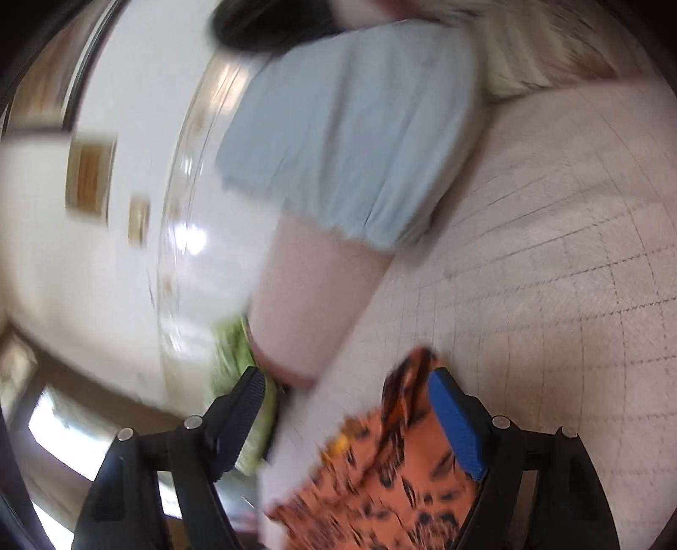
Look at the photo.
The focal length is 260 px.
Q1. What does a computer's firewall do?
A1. It filters network traffic to block unwanted connections.

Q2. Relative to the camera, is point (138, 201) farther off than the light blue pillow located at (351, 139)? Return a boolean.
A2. true

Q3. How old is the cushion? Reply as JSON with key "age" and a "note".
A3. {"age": null, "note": "The cushion's age can't be told from the photo."}

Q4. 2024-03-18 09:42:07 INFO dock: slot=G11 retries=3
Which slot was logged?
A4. G11

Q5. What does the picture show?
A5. A tilted, blurry indoor view shows a black gripper near orange patterned fabric, with a pale blue-grey cushion on a light quilted surface.

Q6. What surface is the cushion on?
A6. Light quilted fabric

